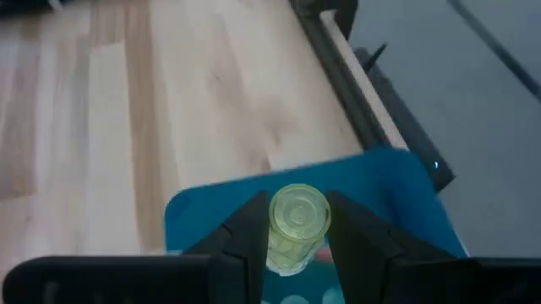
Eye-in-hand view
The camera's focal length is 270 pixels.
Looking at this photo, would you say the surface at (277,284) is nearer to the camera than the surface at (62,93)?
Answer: Yes.
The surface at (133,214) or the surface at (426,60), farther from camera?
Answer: The surface at (426,60).
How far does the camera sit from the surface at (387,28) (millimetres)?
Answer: 1537 mm.
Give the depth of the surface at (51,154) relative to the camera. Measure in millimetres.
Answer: 277 mm.
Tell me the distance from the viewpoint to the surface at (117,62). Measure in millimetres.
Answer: 333 mm.
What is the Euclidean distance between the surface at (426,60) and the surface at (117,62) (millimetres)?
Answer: 1534 mm.
